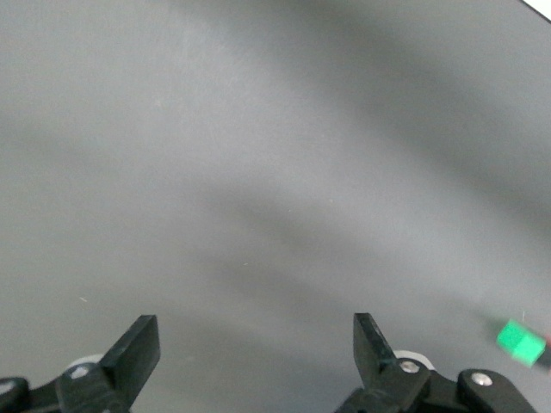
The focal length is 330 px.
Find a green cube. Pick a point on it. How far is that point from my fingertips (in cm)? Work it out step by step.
Where the fingertips would meet: pixel (257, 336), depth ≈ 16.4 cm
Green cube: pixel (525, 346), depth ≈ 47.1 cm
Ahead = object depth - fingertip depth = 47.1 - 16.4 = 30.7 cm
Right of the fingertips ≈ 36.2 cm
Down from the fingertips ≈ 13.2 cm
Straight-line distance = sqrt(ahead^2 + right^2 + down^2) = sqrt(30.7^2 + 36.2^2 + 13.2^2) = 49.3 cm
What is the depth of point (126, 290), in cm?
42.4
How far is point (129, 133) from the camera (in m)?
0.377
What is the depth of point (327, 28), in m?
0.368
